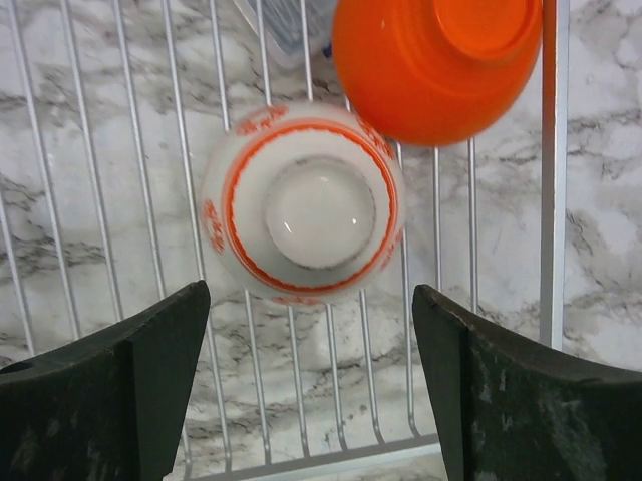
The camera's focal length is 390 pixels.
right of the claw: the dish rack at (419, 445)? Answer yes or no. yes
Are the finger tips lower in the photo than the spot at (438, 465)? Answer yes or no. no
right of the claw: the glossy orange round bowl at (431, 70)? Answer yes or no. yes
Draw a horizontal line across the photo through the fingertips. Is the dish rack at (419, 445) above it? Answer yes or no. no
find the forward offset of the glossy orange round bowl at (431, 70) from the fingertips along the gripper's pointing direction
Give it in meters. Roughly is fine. approximately 0.09 m
